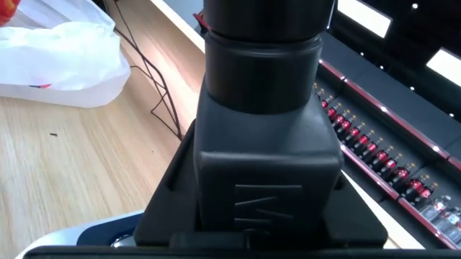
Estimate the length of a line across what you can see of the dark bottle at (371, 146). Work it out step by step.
Physical size ≈ 19.0 cm
Opposite edges: (361, 158), (380, 138)
Size in pixels = √((380 - 361)² + (158 - 138)²) = 28 px
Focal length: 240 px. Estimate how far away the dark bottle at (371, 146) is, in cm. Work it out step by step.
Depth = focal length · physical size / size in pixels = 240 · 19.0 / 28 = 162.9 cm
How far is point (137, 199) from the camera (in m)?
0.244
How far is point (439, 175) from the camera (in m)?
1.422
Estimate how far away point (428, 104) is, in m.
1.609
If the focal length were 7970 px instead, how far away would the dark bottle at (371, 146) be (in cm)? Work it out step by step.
Depth = focal length · physical size / size in pixels = 7970 · 19.0 / 28 = 5408.2 cm
